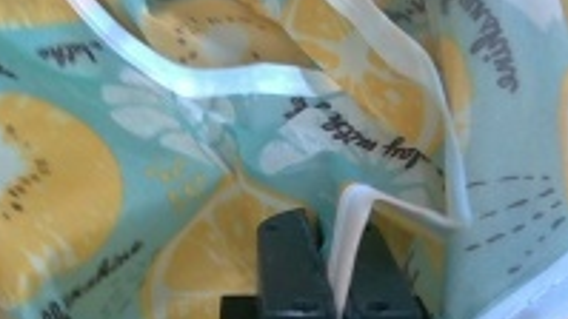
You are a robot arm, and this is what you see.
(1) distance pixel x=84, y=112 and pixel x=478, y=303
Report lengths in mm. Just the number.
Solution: 97
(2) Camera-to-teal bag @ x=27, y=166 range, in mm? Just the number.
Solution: 134
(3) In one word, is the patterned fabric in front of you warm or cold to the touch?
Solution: Unknown
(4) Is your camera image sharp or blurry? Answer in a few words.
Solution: Somewhat blurry.
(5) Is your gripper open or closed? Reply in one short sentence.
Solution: My gripper looks nearly closed, with a white strip of the fabric's edging between its dark fingers.
